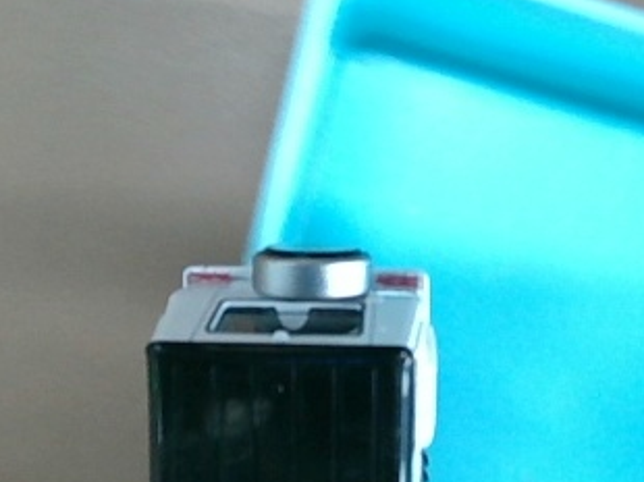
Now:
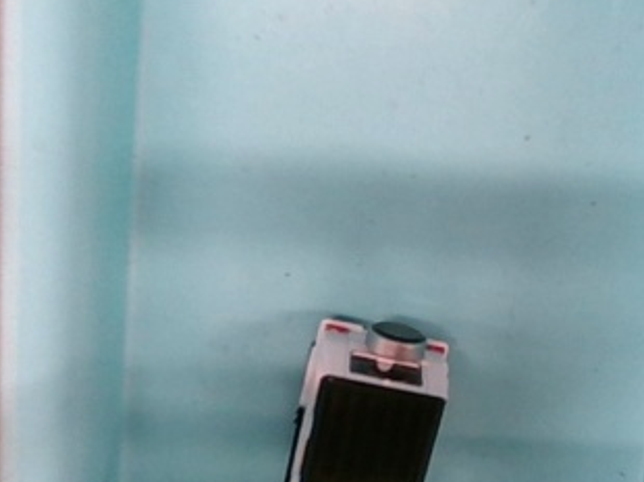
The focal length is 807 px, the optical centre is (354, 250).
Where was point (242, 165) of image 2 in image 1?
hidden
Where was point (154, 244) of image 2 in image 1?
hidden
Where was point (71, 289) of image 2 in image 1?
hidden
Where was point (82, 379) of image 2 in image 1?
out of view
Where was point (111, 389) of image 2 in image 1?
out of view
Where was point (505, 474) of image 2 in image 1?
out of view
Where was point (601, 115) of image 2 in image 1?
out of view
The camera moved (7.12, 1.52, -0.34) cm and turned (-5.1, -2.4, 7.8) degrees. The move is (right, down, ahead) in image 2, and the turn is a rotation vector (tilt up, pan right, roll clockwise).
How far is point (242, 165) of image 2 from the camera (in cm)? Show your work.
Same point in image 1: hidden, so can't triangulate
Depth ≈ 30.5 cm
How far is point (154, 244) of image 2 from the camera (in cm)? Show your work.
Same point in image 1: hidden, so can't triangulate
Depth ≈ 31.2 cm
